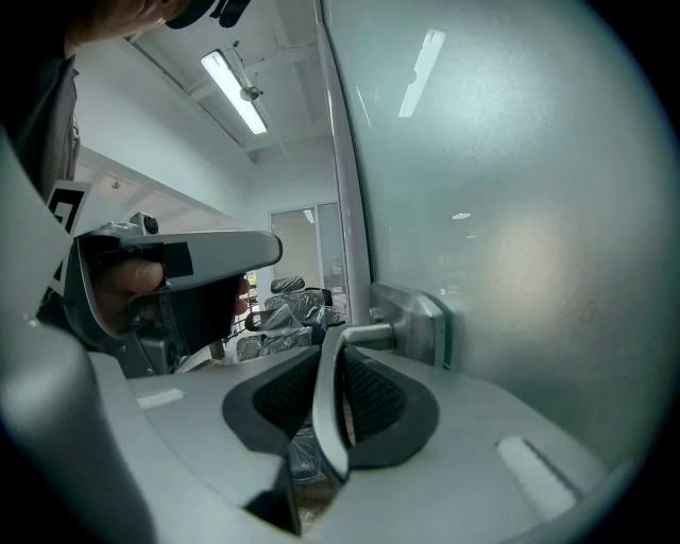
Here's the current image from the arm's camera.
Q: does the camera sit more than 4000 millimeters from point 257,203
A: nope
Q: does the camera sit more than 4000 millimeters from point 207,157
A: nope
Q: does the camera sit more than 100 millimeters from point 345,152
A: yep
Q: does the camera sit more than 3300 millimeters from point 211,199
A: nope
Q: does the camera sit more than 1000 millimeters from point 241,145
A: yep
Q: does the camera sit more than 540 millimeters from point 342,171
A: nope
